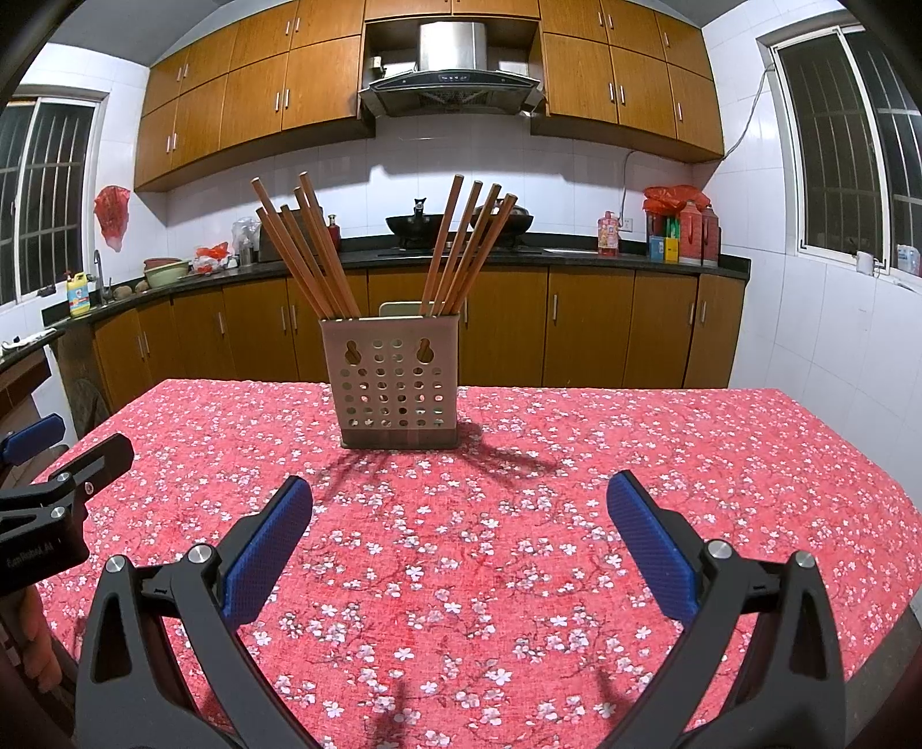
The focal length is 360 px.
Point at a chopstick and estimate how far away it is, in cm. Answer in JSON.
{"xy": [446, 284], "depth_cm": 30.0}
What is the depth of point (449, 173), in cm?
176.9
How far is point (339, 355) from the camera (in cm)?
33.0
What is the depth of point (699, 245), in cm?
154.1
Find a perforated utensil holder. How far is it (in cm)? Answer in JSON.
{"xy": [392, 370], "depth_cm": 33.8}
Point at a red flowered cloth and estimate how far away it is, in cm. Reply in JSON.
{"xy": [465, 596], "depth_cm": 20.4}
